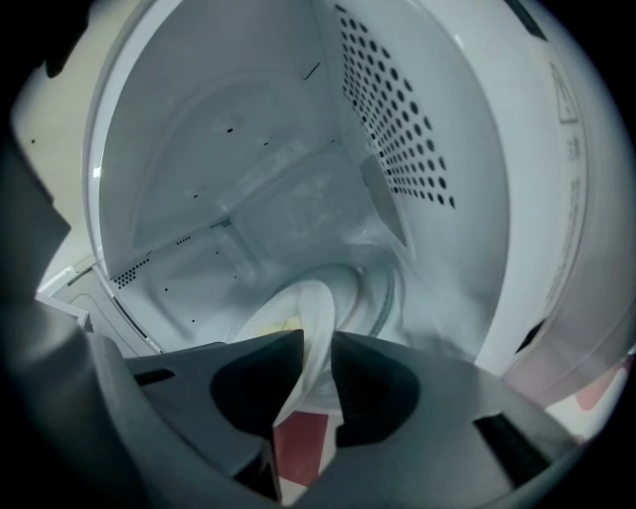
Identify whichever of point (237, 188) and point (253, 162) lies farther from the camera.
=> point (237, 188)
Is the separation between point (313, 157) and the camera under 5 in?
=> no
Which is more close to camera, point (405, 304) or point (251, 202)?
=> point (405, 304)
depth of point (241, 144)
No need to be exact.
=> 5 in
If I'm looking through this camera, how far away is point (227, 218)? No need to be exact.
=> 12 in
